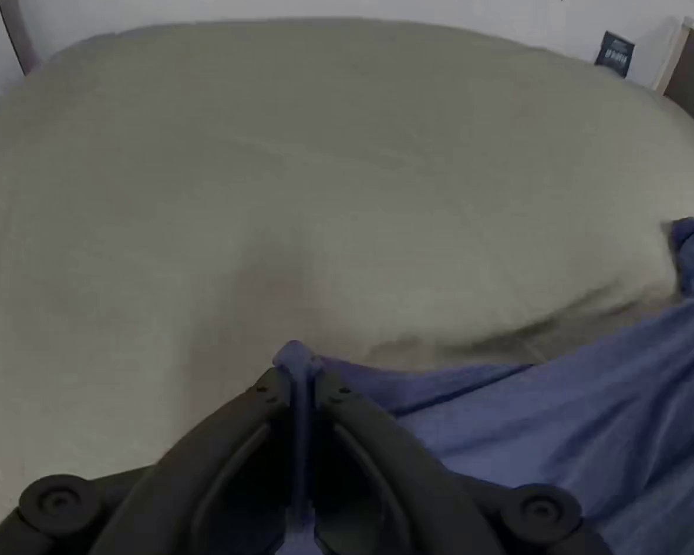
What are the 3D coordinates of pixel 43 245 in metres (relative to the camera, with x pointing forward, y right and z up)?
(0.218, -0.276, 0.019)

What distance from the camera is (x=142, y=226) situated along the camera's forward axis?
241 mm

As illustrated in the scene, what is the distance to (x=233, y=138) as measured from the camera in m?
0.310

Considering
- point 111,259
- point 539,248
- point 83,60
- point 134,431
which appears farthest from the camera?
point 83,60

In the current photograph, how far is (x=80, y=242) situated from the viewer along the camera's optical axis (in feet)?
0.741

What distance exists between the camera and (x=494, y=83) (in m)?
0.461

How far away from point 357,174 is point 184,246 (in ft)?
0.543

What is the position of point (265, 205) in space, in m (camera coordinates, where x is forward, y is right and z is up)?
(0.265, -0.067, 0.059)

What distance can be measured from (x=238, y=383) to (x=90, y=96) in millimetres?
503

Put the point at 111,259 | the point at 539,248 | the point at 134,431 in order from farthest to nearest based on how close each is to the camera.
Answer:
the point at 539,248 → the point at 111,259 → the point at 134,431

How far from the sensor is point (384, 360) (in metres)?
0.207

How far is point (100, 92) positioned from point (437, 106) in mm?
509

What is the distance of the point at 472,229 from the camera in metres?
0.274

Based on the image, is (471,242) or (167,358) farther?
(471,242)

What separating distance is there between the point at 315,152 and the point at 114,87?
379 mm

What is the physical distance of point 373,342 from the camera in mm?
215

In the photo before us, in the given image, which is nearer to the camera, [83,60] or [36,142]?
[36,142]

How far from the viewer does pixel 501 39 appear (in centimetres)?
66.1

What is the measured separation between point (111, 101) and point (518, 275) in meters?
0.542

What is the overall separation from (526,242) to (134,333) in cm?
32.3

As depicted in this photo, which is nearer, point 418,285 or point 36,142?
point 418,285

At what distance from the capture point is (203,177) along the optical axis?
0.905 feet

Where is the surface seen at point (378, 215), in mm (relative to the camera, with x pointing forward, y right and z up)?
(271, 26, 51)
